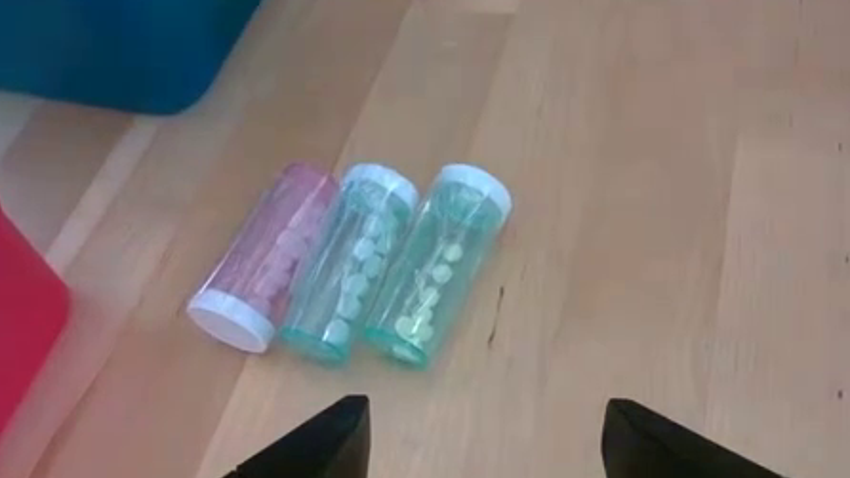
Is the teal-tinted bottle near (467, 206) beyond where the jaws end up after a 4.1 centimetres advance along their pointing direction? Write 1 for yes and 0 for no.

1

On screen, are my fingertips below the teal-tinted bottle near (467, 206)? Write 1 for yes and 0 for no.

1

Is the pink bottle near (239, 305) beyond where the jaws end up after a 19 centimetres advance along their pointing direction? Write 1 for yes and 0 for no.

0

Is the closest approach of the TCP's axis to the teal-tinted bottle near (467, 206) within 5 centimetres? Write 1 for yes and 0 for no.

1

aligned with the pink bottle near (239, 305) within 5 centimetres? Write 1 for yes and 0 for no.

0

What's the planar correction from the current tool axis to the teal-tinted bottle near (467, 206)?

right 0.1 centimetres; up 2.4 centimetres

